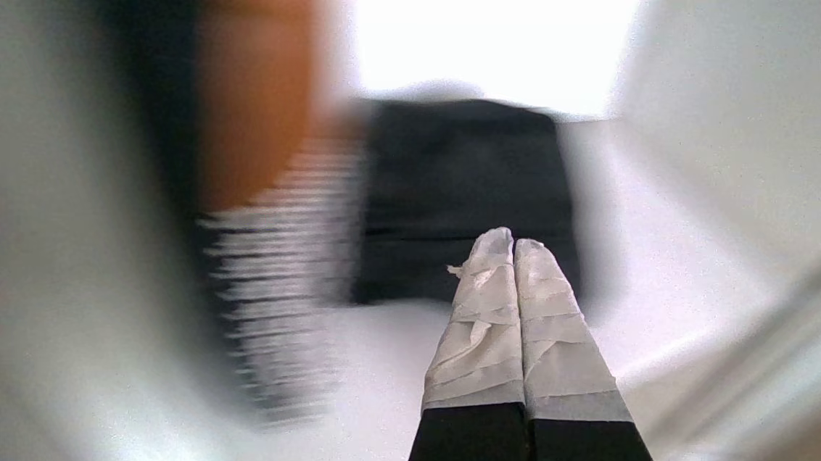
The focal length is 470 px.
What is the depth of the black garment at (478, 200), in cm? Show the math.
Actual size ≈ 25.0 cm
Edge pixels: (366, 203), (571, 198)
Size in pixels = √((571 − 366)² + (203 − 198)²) = 205 px
Depth = focal length × actual size / size in pixels = 470 × 25.0 / 205 = 57.3 cm
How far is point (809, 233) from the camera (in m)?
0.666
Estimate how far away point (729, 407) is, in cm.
80.0
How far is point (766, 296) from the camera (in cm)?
70.4
